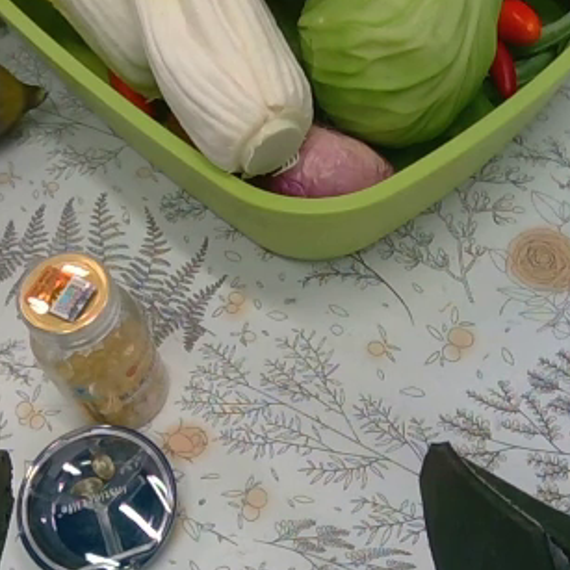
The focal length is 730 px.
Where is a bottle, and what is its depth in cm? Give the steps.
Position in the image: (88, 329)
Edge pixels: (55, 381), (135, 301)
Apparent size = √((135 − 55)² + (381 − 301)²) = 113 px
True size ≈ 4.8 cm
Depth = focal length × true size ÷ apparent size = 730 × 4.8 ÷ 113 = 31.0 cm
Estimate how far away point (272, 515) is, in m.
0.339
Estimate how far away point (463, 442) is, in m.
0.343
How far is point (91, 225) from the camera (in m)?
0.422
